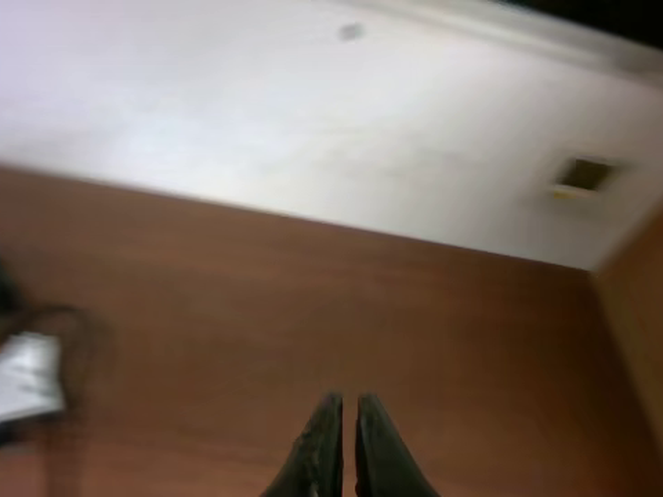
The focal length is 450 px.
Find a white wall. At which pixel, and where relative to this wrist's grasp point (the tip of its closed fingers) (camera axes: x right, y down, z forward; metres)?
(329, 126), offset (-0.006, -0.213, 0.561)

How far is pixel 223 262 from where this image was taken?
70.2cm

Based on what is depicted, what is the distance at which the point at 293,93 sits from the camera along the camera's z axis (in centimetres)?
61.8

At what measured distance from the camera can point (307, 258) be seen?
2.434 feet

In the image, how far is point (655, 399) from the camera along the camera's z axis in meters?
0.69

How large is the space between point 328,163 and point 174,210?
265 mm

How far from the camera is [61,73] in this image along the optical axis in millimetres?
611

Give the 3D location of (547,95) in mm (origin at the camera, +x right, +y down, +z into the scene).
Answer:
(299, -211, 604)

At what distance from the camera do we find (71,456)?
493mm

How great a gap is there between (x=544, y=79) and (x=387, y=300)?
39.2 cm

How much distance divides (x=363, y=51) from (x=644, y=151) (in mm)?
461

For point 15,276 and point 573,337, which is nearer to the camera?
point 15,276

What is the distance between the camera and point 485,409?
63.2 cm

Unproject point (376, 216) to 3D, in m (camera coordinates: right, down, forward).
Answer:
(0.080, -0.057, 0.789)

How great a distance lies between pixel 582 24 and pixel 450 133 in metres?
0.22

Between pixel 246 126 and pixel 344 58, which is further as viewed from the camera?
pixel 246 126

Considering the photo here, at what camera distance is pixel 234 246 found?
0.73m

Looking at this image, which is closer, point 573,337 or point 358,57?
point 358,57
